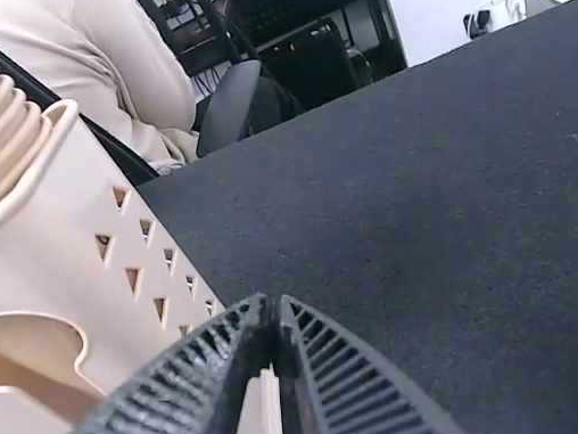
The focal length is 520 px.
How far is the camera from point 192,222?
38.0cm

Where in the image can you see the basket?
(41,235)

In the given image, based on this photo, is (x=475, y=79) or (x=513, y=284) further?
(x=475, y=79)

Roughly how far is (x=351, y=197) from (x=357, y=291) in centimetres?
7.1

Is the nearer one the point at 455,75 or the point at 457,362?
the point at 457,362

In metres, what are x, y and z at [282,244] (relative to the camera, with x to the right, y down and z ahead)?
(-0.004, 0.017, 0.324)

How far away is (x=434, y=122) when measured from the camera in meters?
0.330

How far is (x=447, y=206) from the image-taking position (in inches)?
11.09

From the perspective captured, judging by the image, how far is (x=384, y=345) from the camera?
244mm

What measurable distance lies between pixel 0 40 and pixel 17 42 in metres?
0.016

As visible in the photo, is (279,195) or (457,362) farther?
(279,195)

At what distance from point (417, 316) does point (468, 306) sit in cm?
2.4

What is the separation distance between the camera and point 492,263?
247mm

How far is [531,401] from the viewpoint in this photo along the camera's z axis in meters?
0.197

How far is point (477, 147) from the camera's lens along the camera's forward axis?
0.299m

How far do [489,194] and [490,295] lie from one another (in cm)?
6.2

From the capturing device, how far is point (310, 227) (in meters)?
0.323

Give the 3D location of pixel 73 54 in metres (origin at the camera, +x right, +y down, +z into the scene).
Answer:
(-0.231, -0.175, 0.560)
